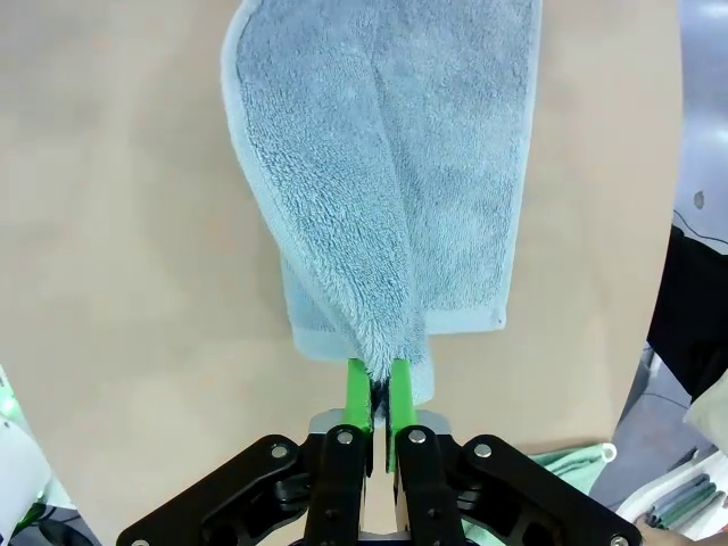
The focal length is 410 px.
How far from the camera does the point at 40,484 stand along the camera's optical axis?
1.324 ft

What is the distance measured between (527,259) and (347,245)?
0.184m

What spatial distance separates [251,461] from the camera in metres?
0.093

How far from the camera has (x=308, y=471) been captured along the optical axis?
97 mm

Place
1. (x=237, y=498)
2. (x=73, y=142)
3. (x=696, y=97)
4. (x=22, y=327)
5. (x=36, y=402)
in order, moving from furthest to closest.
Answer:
(x=696, y=97) > (x=36, y=402) > (x=22, y=327) > (x=73, y=142) > (x=237, y=498)

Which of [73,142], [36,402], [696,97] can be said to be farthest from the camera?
[696,97]

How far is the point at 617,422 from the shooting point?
0.377 metres

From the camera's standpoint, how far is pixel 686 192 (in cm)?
130.3

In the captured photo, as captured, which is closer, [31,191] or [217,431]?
[31,191]

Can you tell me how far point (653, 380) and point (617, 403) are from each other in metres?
1.712

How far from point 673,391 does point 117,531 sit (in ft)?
7.721

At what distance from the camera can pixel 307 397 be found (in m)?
0.294

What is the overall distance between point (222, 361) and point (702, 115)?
1922mm

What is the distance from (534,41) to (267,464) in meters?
0.282

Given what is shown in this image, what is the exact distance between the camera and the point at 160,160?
0.222m

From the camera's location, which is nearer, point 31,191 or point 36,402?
point 31,191

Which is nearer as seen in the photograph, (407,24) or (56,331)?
(407,24)

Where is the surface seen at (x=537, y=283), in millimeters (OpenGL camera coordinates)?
(130, -3, -292)

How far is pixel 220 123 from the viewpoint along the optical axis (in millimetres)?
221

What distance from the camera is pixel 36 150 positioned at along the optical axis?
20.1 cm

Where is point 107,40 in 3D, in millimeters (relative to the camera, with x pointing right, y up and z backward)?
(-161, 149, -188)

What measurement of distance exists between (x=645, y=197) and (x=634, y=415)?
6.311 feet

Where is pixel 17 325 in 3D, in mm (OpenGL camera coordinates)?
(-273, -36, -237)
